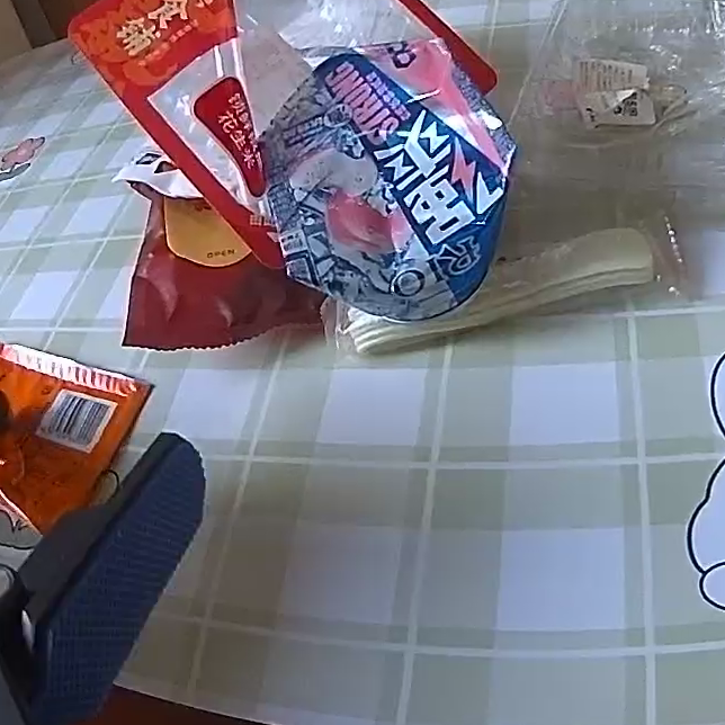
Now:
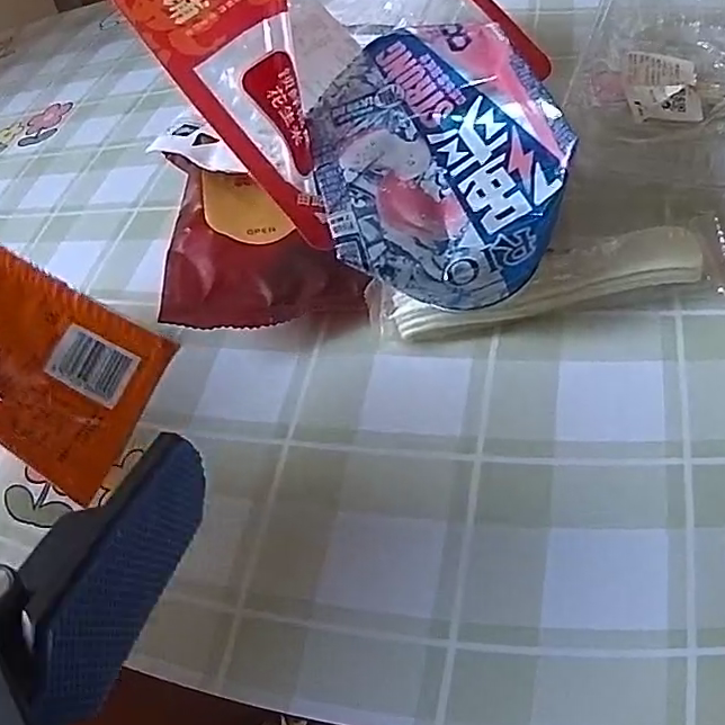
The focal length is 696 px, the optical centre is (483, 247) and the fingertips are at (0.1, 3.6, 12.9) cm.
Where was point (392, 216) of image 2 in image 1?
[340, 232]
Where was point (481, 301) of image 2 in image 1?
[430, 311]
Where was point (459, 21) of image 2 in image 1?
[405, 39]
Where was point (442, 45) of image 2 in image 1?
[388, 63]
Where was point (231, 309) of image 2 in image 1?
[193, 330]
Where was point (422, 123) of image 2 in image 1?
[369, 140]
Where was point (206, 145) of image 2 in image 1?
[167, 173]
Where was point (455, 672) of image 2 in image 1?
[414, 676]
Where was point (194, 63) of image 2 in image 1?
[147, 93]
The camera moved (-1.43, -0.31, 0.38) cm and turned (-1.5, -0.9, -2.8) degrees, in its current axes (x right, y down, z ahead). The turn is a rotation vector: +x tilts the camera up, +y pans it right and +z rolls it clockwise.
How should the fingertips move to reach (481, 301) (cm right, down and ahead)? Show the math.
In image 1: (430, 311)
Lens distortion: small
With the camera's turn undone = (430, 311) rotated by (1.5, 0.9, 2.8) degrees = (438, 290)
Parallax in x = 438 - 481 = -43 px
Pixels from centre = 438 - 483 = -45 px
Depth = (focal length × move right - pixels from centre × move ahead) / parallax = (696 × (-1.43) - (-45) × 0.38) / (-43) = (-995.28 - (-17.1)) / (-43) = -978.18 / (-43) = 22.7 cm
Right of the camera = (x - centre x) × depth / focal length = (481 - 483) × 22.7 / 696 = -0.1 cm
Down from the camera = (y - centre y) × depth / focal length = (301 - 247) × 22.7 / 696 = 1.8 cm
Offset = (right, down, depth) - fingertips = (-0.1, 1.8, 22.7) - (0.1, 3.6, 12.9) = (-0.2, -1.8, 9.8) cm
If I closed now, would that point be between the fingertips? no
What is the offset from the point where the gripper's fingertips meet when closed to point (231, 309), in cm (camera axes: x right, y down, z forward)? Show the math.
In image 1: (193, 330)
Lens distortion: too large to triangulate
Depth ≈ 24.9 cm
Right of the camera ≈ -9.5 cm
Down from the camera ≈ 2.3 cm
Offset = (right, down, depth) - fingertips = (-9.5, 2.3, 24.9) - (0.1, 3.6, 12.9) = (-9.6, -1.3, 12.0) cm
If I closed now, would that point be between the fingertips? no
